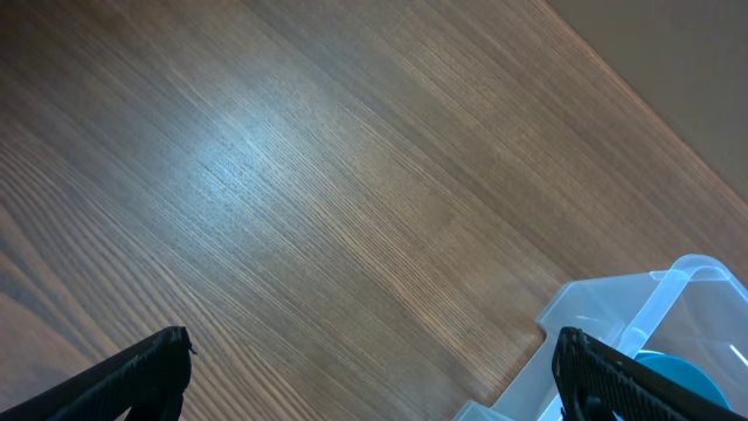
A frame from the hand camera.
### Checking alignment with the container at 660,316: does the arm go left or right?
right

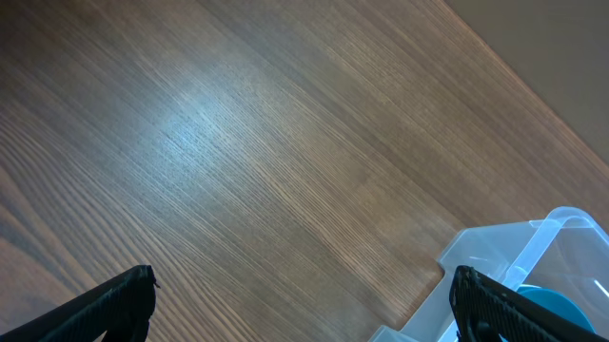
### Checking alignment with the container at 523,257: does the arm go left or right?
right

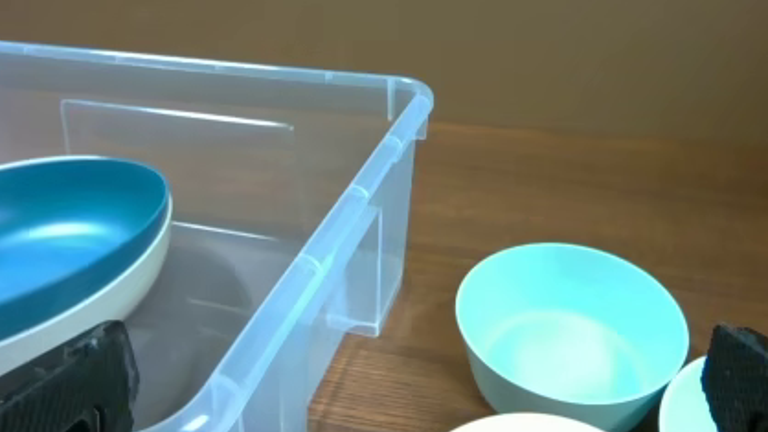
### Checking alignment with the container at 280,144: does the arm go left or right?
left

